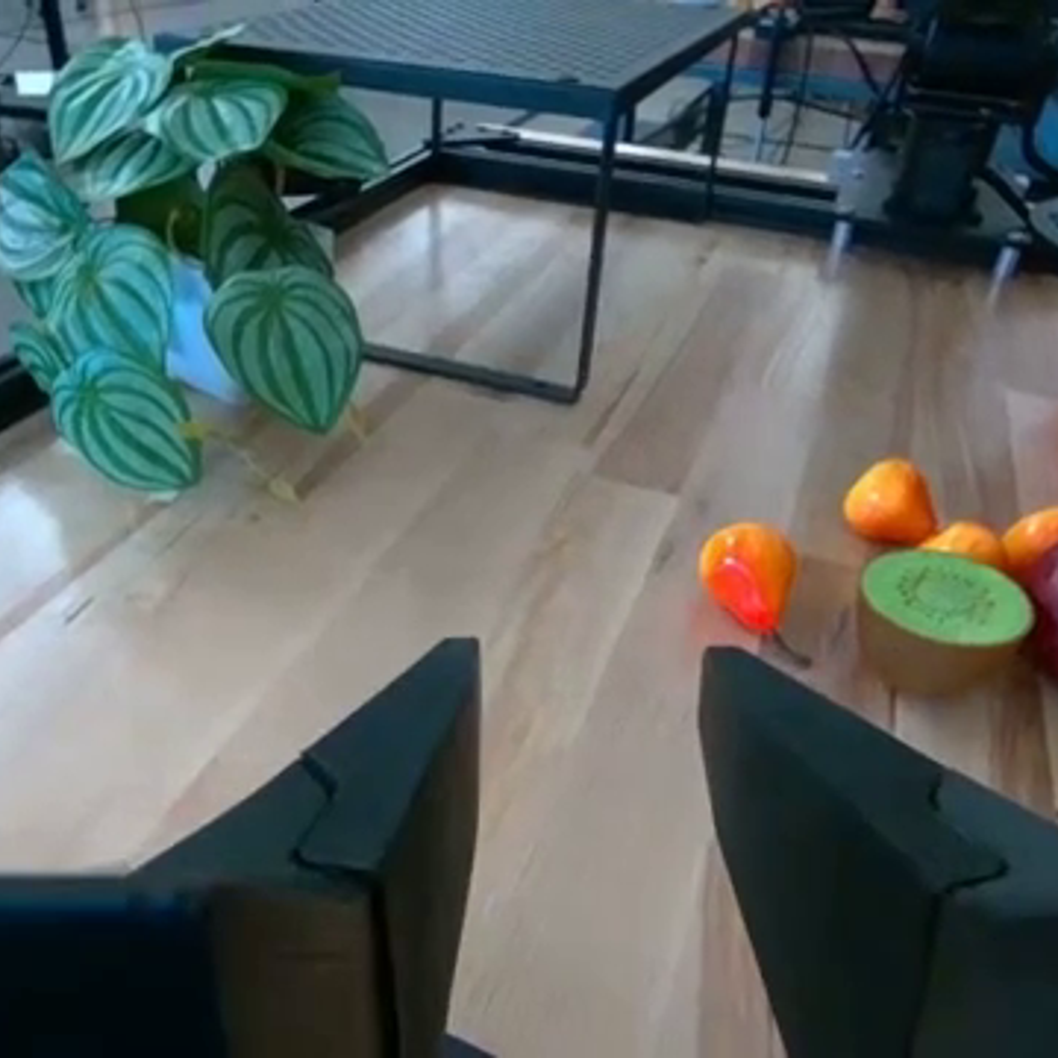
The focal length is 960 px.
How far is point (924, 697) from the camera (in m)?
0.30
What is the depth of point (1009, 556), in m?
0.33
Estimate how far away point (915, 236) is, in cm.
65.0
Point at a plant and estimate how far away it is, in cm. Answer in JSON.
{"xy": [186, 127], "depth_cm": 35.5}
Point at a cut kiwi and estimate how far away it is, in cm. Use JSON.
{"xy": [944, 612], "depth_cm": 28.5}
